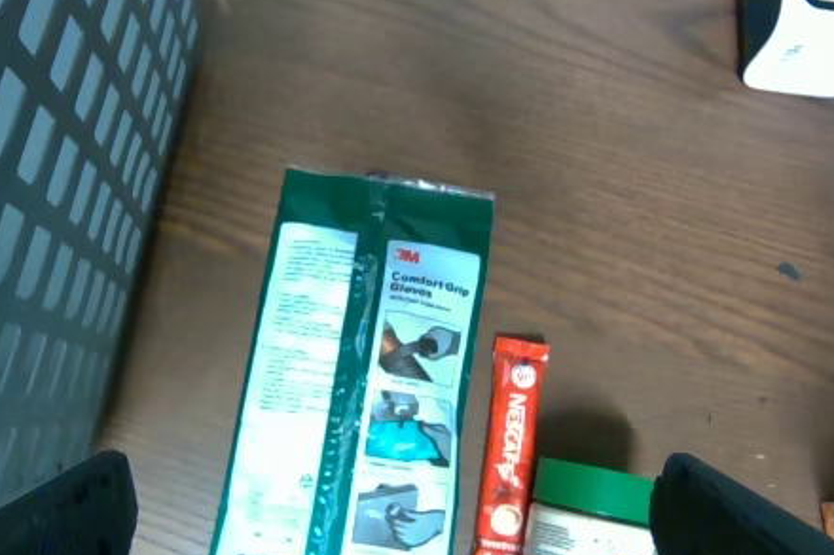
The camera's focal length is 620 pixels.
### Drawing a vertical divider line midway between the long green glove package and the red packet at pixel <522, 357>, which side of it is the red packet at pixel <522, 357> on, right or left?
Right

### If a tool sweeps the long green glove package rightward in the camera image, does the long green glove package get closer to the red packet at pixel <522, 357>?
Yes

### If the photo were read like a map with north at the top, which of the long green glove package or the red packet at pixel <522, 357> would be further north?
The red packet

